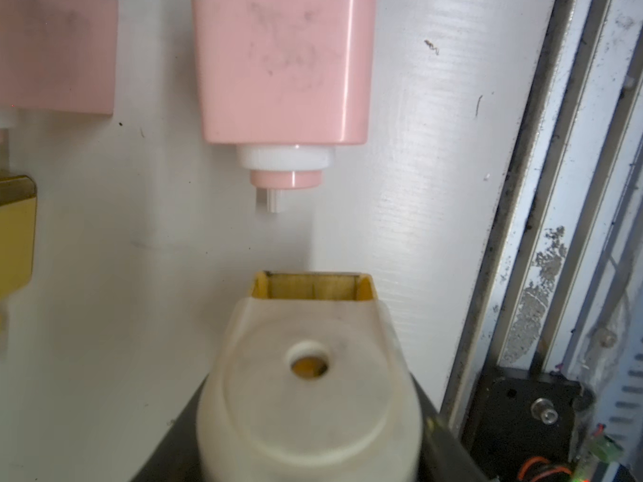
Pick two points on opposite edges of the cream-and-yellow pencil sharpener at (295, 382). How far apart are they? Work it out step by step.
Actual span: about 4.5 cm
Edge pixels: (206, 382), (413, 382)
Apparent span = 413 - 206 = 207 px
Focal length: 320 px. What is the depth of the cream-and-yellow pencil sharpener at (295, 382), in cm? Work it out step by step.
Depth = focal length * actual span / apparent span = 320 * 4.5 / 207 = 7.0 cm
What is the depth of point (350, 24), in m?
0.087
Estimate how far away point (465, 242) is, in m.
0.183
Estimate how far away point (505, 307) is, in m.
0.191
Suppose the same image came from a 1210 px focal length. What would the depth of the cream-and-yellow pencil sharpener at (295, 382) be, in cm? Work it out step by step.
Depth = focal length * actual span / apparent span = 1210 * 4.5 / 207 = 26.3 cm
